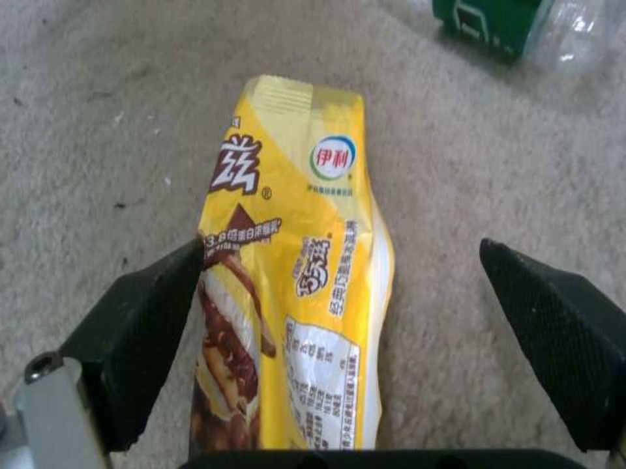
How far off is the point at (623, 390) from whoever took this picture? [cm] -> About 7.1 cm
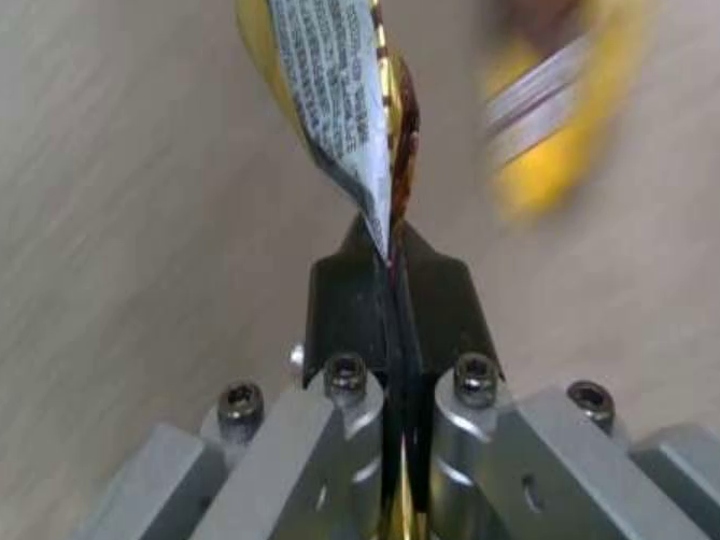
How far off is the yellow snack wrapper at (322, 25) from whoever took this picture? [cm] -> About 12.0 cm
